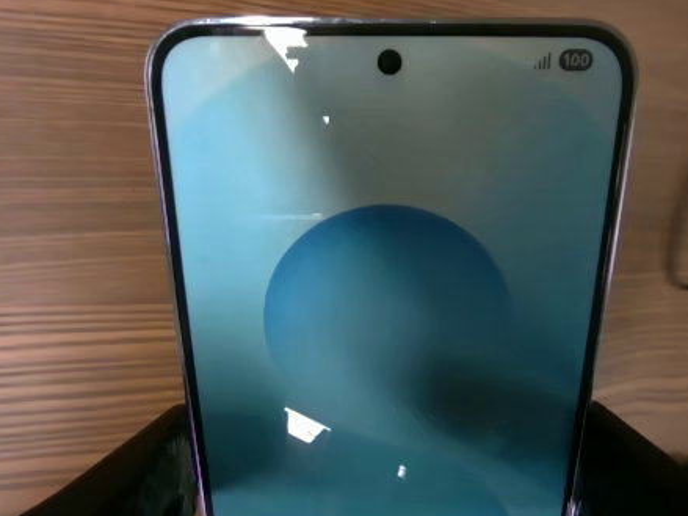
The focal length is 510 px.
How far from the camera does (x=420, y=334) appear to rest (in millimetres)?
87

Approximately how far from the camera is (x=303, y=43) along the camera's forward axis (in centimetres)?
7.6

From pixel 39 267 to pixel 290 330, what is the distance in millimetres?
195

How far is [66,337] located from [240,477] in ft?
0.634

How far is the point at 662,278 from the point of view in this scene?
0.360 metres

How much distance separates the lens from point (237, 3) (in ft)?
0.698

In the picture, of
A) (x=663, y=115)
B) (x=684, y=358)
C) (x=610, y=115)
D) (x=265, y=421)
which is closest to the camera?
(x=610, y=115)

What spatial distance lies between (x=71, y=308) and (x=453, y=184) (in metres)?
0.226

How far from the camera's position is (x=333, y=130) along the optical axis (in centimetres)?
7.8

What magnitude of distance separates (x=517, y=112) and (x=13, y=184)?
0.718 ft

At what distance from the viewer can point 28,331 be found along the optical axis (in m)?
0.248

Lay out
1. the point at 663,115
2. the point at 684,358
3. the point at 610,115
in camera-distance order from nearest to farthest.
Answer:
the point at 610,115, the point at 663,115, the point at 684,358

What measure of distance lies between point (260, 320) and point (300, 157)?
2.8 centimetres

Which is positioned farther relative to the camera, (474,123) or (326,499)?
(326,499)

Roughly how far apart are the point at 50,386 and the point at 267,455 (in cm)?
21.3

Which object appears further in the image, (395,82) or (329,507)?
(329,507)

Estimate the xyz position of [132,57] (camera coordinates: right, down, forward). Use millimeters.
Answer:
(-85, -81, 211)

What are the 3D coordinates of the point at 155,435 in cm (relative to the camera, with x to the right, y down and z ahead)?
(-2.9, 2.7, 8.1)

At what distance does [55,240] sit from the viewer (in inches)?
9.20

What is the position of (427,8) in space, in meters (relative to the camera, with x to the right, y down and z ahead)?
(0.039, -0.117, 0.233)

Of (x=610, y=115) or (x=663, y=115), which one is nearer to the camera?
(x=610, y=115)

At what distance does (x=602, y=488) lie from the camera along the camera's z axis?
0.244 ft

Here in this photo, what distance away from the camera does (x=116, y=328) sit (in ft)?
0.851
